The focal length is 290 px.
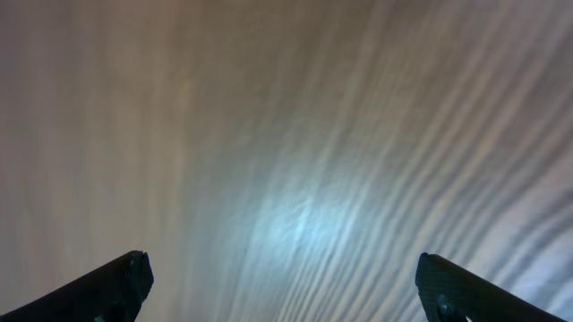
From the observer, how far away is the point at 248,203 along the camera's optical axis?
240 mm

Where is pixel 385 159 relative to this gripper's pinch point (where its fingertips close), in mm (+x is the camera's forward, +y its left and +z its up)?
(82, -62, 35)

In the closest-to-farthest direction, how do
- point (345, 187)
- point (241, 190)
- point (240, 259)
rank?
point (345, 187)
point (241, 190)
point (240, 259)

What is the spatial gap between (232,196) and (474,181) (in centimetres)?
17.3

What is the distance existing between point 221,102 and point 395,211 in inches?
5.74

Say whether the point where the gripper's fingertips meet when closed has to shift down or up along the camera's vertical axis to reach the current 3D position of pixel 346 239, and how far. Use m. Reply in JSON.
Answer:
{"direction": "down", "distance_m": 0.022}

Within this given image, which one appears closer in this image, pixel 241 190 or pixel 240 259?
pixel 241 190

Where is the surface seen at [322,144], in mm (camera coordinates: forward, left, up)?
(193, -26, 10)

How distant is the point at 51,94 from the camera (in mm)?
333

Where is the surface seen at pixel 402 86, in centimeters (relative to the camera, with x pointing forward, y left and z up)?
(16.0, -6.6, 4.1)

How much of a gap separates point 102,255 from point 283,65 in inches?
14.85

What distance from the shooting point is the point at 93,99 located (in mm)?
298

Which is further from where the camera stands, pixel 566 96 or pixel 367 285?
pixel 367 285

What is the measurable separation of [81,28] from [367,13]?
26.8 centimetres

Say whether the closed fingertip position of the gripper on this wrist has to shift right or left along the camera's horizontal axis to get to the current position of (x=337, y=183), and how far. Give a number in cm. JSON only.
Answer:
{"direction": "right", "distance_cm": 3.6}

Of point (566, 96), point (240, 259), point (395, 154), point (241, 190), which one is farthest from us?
point (240, 259)

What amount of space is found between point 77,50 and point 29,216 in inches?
14.01

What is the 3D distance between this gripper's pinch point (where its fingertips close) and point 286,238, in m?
0.140

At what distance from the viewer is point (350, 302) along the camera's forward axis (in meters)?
0.221

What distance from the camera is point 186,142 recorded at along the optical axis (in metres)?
0.253

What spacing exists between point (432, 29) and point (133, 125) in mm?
260

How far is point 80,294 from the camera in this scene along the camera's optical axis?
2.52 inches

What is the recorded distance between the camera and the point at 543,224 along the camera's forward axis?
0.148 meters

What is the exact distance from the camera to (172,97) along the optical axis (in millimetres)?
245

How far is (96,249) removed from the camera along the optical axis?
0.401 meters

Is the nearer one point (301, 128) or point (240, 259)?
point (301, 128)

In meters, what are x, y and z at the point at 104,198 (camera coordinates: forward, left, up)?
(0.348, 0.217, -0.046)
